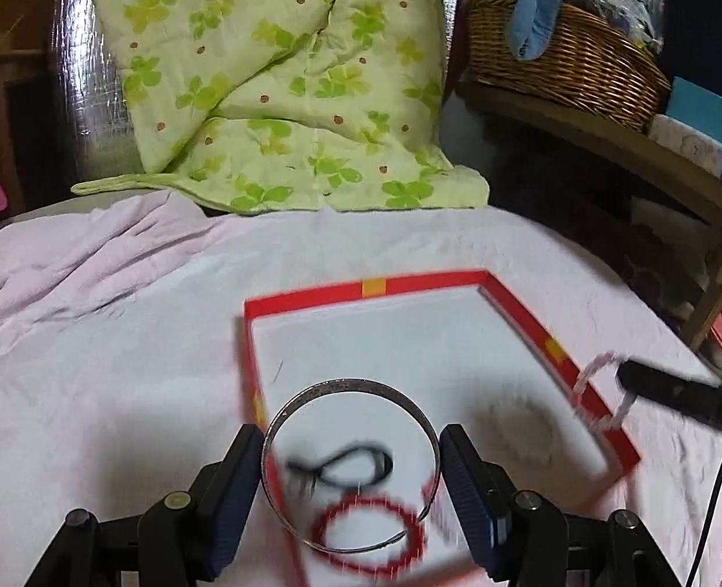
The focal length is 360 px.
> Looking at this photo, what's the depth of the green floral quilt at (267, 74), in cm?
approx. 66.2 centimeters
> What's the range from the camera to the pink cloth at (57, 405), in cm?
approx. 22.5 centimeters
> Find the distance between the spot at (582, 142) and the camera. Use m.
approx. 0.547 meters
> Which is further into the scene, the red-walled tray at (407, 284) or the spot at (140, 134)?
the spot at (140, 134)
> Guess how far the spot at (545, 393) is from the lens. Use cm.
approx. 28.0 centimeters
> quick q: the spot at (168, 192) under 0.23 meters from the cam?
nope
